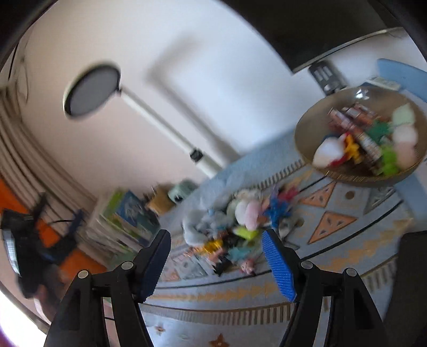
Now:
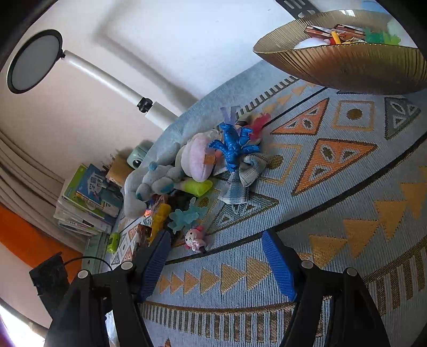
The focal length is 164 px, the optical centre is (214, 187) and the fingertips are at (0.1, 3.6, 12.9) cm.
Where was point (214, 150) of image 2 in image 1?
[263, 212]
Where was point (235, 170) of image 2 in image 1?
[277, 227]
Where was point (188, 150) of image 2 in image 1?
[244, 208]
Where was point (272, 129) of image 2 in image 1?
[299, 199]
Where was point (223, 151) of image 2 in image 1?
[270, 215]
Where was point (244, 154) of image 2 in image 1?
[282, 216]
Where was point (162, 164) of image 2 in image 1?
[217, 210]
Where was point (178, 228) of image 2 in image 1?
[235, 260]
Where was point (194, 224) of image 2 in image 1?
[247, 257]
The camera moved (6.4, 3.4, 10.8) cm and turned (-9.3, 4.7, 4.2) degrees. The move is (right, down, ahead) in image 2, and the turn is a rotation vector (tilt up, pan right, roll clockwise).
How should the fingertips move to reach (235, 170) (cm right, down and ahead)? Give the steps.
Same point in image 1: (277, 227)
Lens distortion: too large to triangulate
Depth ≈ 15.8 cm
Right of the camera = (x - centre x) * depth / focal length = (235 - 214) * 15.8 / 164 = 2.0 cm
Down from the camera = (y - centre y) * depth / focal length = (170 - 187) * 15.8 / 164 = -1.6 cm
Offset = (right, down, depth) - fingertips = (2.0, -1.6, 15.8) - (0.1, 3.6, 12.9) = (1.9, -5.2, 2.9) cm
Between the fingers? no
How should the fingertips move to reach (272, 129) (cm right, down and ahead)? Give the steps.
Same point in image 1: (299, 199)
Lens distortion: too large to triangulate
Depth ≈ 17.5 cm
Right of the camera ≈ 6.7 cm
Down from the camera ≈ -6.7 cm
Offset = (right, down, depth) - fingertips = (6.7, -6.7, 17.5) - (0.1, 3.6, 12.9) = (6.6, -10.3, 4.6) cm
Between the fingers? no
